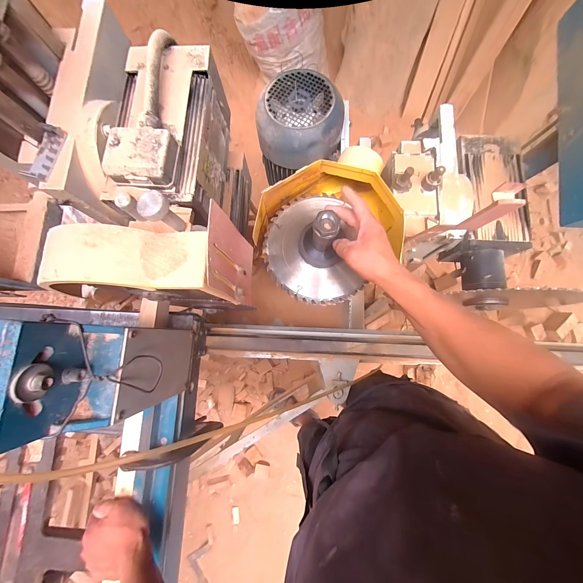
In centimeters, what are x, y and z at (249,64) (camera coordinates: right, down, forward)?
(-27.3, -147.3, 163.5)

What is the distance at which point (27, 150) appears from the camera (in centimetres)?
35.5

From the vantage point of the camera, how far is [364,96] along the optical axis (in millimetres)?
1355

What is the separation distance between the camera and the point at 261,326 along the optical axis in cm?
83.8

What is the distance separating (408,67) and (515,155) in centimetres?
107.9

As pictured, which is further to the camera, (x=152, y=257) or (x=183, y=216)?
(x=183, y=216)

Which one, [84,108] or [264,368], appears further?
[264,368]

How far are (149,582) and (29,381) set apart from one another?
0.331 meters

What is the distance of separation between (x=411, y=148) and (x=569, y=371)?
1.665 feet

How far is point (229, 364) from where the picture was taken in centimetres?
132.9

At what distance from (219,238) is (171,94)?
289mm

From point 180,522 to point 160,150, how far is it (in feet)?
2.283

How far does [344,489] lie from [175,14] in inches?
96.83

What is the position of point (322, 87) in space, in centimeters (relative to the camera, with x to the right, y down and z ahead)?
(7.1, -47.4, 58.5)

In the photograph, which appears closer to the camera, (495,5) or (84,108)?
(84,108)

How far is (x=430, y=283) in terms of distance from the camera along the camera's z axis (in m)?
1.203

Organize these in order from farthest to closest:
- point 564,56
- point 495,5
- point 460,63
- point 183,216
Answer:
1. point 460,63
2. point 495,5
3. point 564,56
4. point 183,216

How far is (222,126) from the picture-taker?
473mm

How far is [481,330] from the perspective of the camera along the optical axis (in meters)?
0.307

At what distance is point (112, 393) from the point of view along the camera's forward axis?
32.0cm

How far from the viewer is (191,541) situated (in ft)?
3.958

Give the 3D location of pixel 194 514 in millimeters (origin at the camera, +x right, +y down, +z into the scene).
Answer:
(-467, 1074, 1216)

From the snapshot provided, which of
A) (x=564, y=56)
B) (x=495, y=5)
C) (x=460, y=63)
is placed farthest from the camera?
(x=460, y=63)
